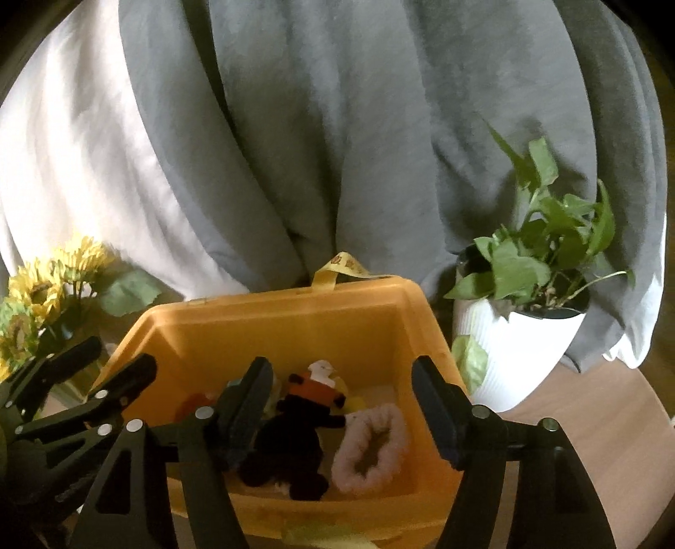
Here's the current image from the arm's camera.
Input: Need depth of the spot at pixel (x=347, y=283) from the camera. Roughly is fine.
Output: Approximately 23 cm.
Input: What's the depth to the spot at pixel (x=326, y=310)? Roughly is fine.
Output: 23 cm or so.
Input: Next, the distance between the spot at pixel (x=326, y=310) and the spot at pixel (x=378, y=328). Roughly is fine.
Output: Best guess: 5 cm.
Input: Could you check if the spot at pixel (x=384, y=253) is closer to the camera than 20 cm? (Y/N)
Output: N
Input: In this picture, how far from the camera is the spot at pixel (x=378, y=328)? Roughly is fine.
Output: It's roughly 24 cm from the lens.
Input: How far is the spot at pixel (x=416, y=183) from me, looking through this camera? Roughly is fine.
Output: Estimated at 22 cm.
